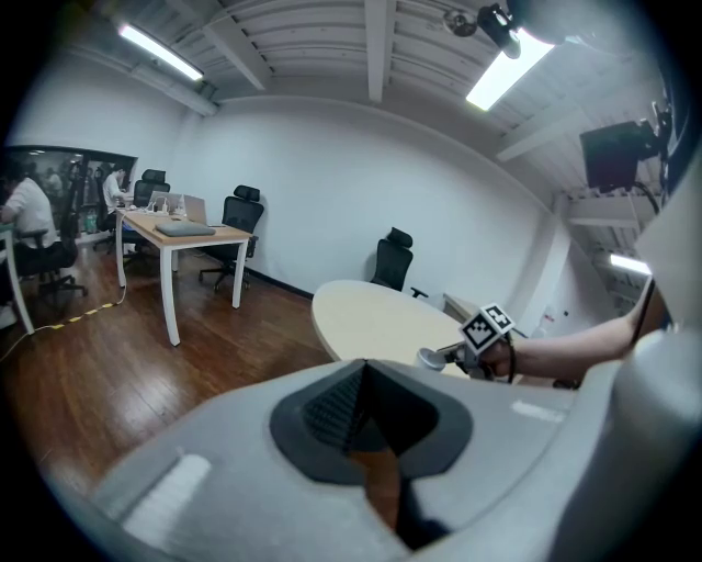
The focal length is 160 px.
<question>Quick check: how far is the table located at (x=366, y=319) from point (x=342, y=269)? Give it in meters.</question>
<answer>1.344</answer>
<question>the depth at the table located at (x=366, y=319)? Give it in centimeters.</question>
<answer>61.5</answer>
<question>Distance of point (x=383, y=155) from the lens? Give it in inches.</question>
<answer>60.6</answer>
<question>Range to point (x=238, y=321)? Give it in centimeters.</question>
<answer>120.9</answer>
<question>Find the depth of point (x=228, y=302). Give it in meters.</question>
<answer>1.352</answer>
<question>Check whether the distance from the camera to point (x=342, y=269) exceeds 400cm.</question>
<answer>no</answer>
